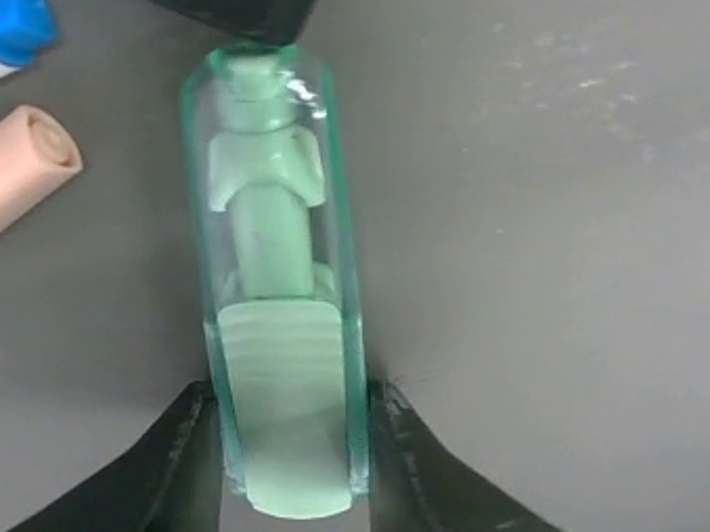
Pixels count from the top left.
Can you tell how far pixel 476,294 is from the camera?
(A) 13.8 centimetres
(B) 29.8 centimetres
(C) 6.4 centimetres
(A) 13.8 centimetres
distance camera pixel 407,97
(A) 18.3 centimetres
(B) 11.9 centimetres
(B) 11.9 centimetres
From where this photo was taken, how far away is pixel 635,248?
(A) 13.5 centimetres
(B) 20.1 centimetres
(A) 13.5 centimetres
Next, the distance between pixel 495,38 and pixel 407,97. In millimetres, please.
14 millimetres.
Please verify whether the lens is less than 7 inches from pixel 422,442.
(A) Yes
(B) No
(A) Yes
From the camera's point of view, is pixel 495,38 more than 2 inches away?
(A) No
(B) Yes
(B) Yes
